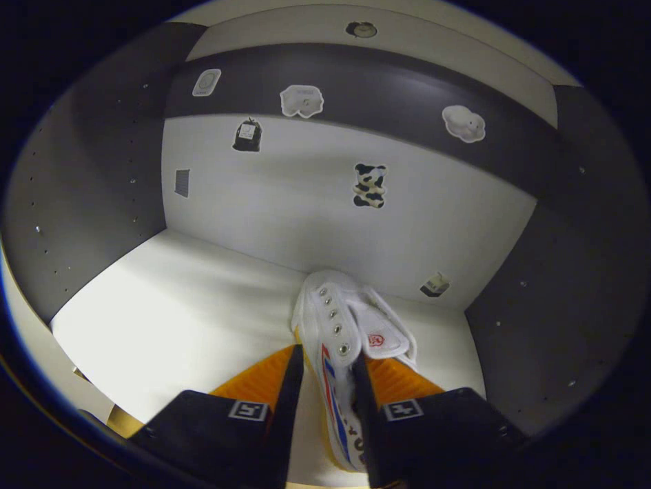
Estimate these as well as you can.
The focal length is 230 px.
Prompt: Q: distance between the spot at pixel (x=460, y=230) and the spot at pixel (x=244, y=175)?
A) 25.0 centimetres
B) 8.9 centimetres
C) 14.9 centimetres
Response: A

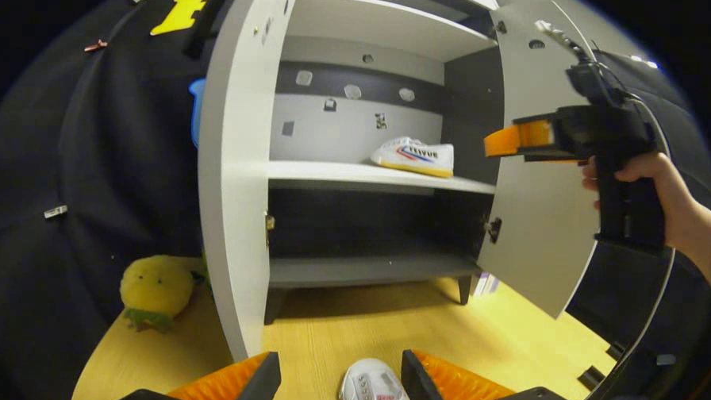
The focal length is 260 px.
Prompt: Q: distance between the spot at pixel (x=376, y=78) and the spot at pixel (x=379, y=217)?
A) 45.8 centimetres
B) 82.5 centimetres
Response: A

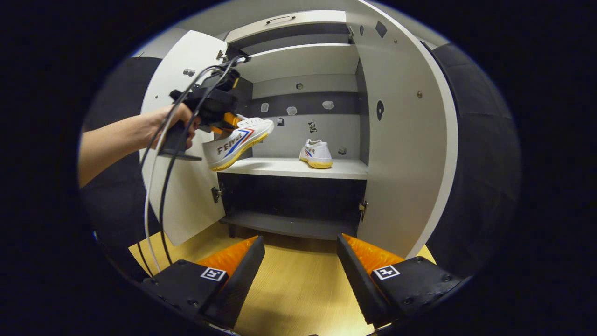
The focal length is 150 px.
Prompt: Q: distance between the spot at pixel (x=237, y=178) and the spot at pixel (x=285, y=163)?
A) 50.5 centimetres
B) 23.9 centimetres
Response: B

